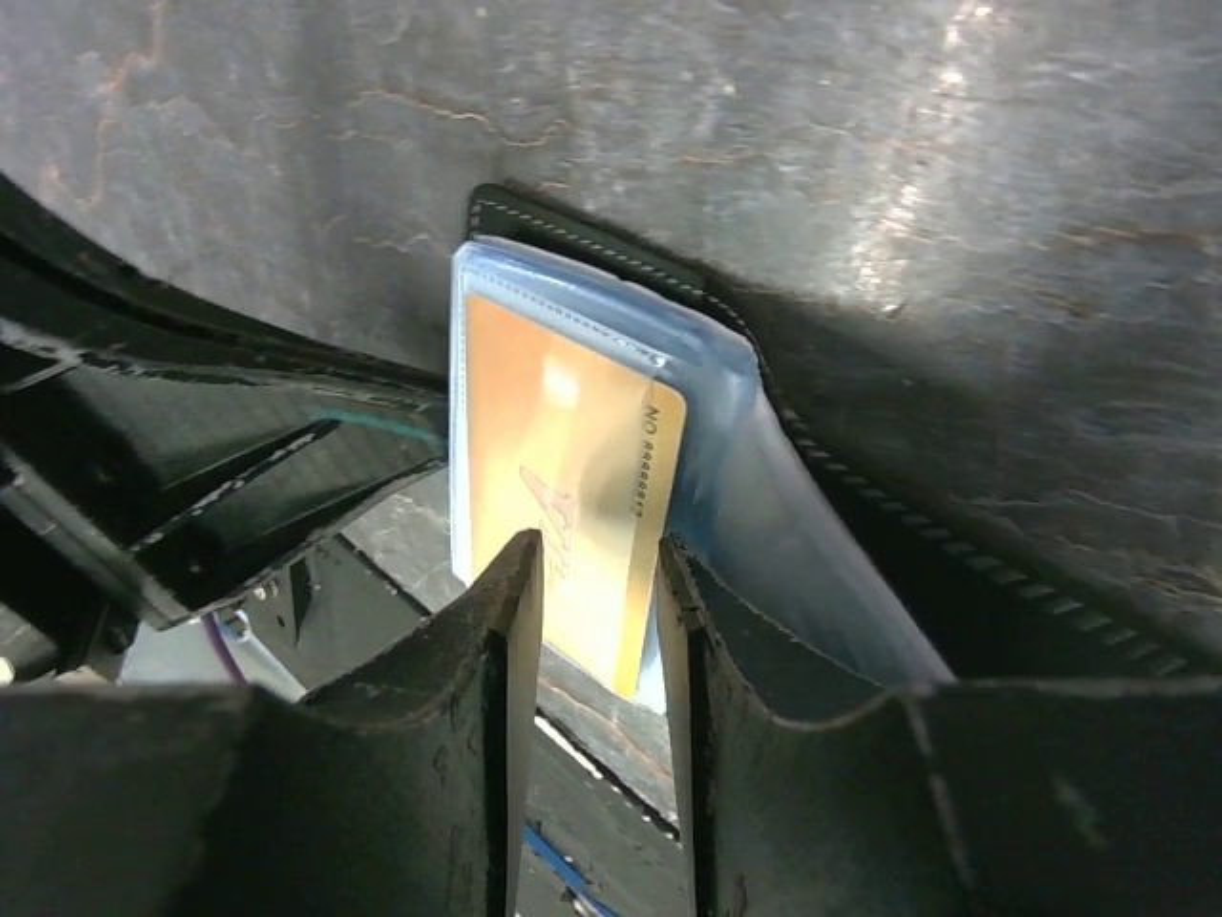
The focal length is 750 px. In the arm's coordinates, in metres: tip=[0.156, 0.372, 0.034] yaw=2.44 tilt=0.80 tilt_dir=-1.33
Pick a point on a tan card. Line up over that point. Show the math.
Tan card: pixel (575, 434)
Where the gripper would land: (607, 543)
Gap right in the picture ≈ -0.007 m
Gap up in the picture ≈ 0.022 m
Picture right, in the arm's axes = (cos(yaw), sin(yaw)) = (cos(2.44), sin(2.44)) = (-0.764, 0.645)
Picture up, in the arm's axes = (-sin(yaw), cos(yaw)) = (-0.645, -0.764)
Move = gap right · picture right + gap up · picture up = -0.007 · (-0.764, 0.645) + 0.022 · (-0.645, -0.764) = (-0.009, -0.021) m
Goal = tip + move = (0.156, 0.372) + (-0.009, -0.021) = (0.147, 0.351) m
Length of the move = √((-0.009)² + (-0.021)²) = 0.023 m
Lined up to begin with (within 0.02 m)? 0.023 ≥ 0.02, so no
